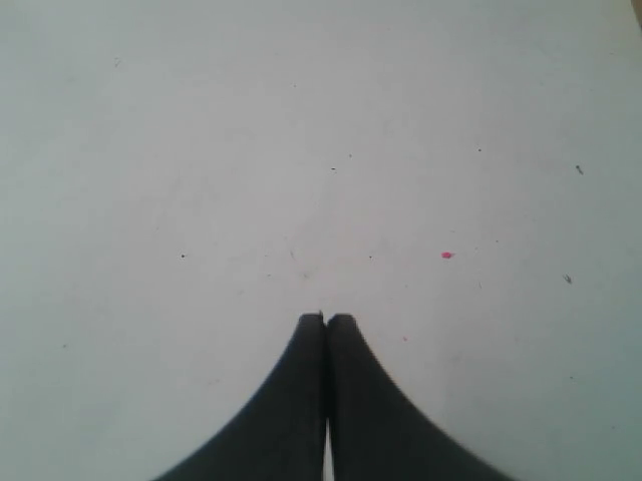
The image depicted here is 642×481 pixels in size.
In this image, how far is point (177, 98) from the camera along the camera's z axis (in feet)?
1.284

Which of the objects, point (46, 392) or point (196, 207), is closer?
point (46, 392)

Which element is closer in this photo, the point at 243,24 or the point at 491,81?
the point at 491,81

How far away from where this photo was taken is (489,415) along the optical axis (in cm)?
20.3

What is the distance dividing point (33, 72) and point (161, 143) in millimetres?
192

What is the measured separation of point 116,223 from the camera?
30.8cm

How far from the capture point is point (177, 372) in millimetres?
236

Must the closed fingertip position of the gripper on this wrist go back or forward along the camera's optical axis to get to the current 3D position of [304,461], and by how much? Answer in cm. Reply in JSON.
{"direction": "back", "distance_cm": 5.7}

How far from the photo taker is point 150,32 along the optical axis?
0.471 m

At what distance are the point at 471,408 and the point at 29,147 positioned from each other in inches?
13.96

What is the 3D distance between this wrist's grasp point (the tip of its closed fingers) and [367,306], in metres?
0.126

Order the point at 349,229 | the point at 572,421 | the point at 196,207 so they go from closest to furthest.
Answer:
the point at 572,421 → the point at 349,229 → the point at 196,207

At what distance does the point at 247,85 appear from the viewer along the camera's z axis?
1.278ft

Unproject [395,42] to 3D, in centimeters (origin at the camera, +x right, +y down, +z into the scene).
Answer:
(6.1, -14.1, 39.8)

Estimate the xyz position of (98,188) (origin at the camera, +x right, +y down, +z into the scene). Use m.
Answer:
(-0.147, -0.020, 0.333)

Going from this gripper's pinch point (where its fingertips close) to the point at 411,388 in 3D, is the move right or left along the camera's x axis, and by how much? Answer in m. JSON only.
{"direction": "right", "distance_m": 0.038}

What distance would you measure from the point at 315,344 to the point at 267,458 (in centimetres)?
3.6

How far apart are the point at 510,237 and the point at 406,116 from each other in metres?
0.118

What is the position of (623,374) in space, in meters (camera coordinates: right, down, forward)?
(0.126, 0.064, 0.206)

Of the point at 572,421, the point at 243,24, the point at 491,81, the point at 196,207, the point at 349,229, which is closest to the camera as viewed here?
the point at 572,421

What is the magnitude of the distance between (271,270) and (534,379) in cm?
13.6

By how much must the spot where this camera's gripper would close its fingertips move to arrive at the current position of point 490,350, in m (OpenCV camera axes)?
(0.074, 0.027, 0.101)

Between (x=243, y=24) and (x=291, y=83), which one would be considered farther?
(x=243, y=24)

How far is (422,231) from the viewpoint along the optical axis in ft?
0.883

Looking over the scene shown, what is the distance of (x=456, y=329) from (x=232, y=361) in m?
0.106

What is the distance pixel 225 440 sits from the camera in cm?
6.8

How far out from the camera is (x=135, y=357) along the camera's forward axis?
244 mm
